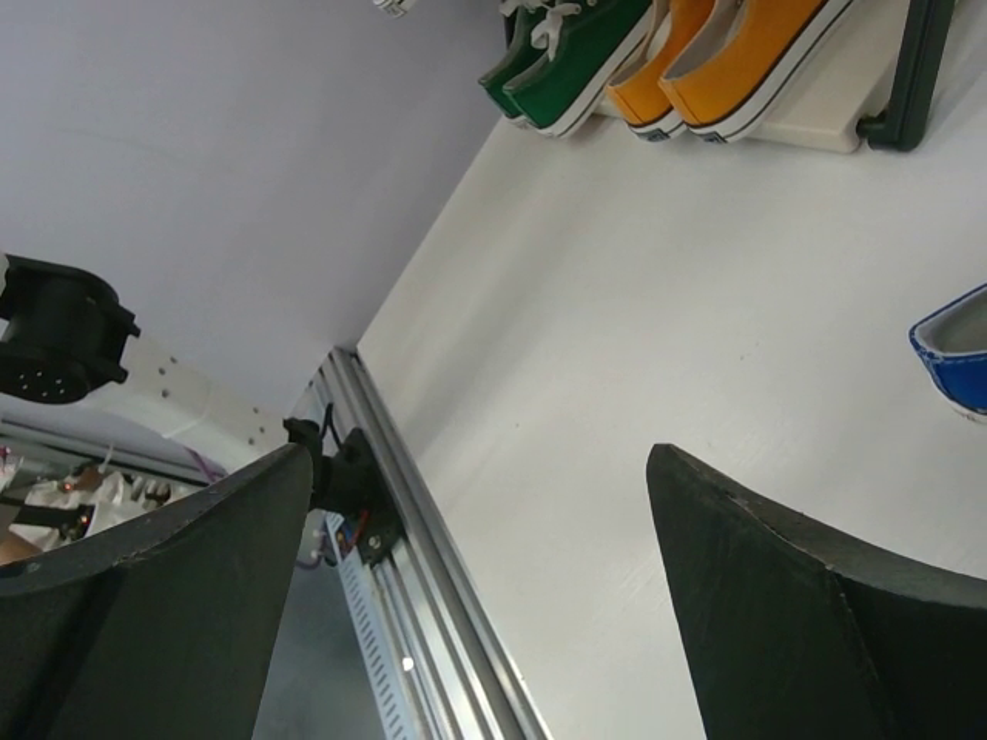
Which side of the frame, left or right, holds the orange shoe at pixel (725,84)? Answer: right
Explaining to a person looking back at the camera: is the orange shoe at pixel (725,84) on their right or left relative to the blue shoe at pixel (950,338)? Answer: right
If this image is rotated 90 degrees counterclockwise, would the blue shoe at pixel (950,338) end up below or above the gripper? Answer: above
